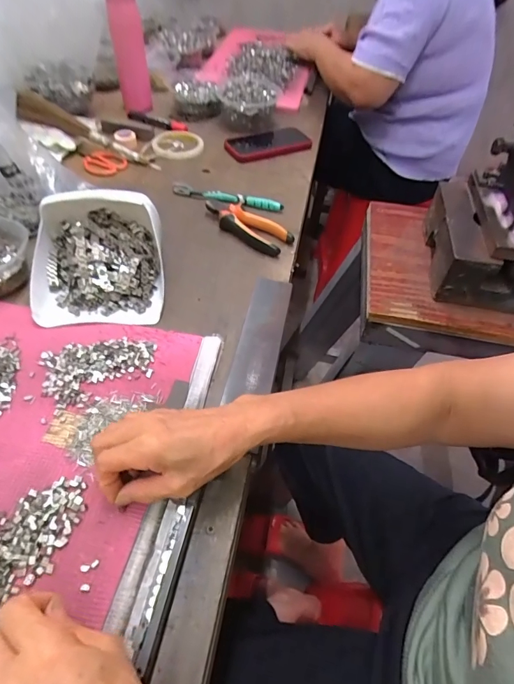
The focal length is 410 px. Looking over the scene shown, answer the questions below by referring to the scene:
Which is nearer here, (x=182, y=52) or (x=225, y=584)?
(x=225, y=584)

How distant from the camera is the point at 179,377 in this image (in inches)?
17.12

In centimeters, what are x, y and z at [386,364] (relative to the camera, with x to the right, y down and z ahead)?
(20.9, 3.7, 65.6)

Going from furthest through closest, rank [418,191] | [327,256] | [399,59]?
[327,256], [418,191], [399,59]

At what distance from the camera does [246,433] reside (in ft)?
1.077

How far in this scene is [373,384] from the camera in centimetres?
37.4

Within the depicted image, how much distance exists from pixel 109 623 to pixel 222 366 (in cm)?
25.2

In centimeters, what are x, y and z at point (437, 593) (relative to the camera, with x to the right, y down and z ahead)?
(17.4, 24.2, 39.0)

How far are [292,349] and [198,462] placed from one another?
0.831 metres

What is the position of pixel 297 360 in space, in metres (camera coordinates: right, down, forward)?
(0.118, 0.053, 1.181)

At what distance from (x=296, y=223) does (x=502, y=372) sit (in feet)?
1.366

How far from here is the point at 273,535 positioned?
95.1 centimetres

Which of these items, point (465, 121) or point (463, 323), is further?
point (465, 121)

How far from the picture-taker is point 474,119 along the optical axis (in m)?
0.995

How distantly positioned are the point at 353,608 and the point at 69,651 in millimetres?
661

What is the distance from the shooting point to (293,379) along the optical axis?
1.258 meters

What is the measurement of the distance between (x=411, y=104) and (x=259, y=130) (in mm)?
440

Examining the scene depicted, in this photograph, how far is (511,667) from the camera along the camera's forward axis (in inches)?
9.43

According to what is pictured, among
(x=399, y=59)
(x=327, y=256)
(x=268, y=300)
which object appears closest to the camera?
(x=268, y=300)

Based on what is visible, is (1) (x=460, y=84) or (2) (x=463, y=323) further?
(1) (x=460, y=84)

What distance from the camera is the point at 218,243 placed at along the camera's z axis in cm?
60.4

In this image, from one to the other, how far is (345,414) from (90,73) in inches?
34.14

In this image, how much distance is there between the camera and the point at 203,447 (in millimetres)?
316
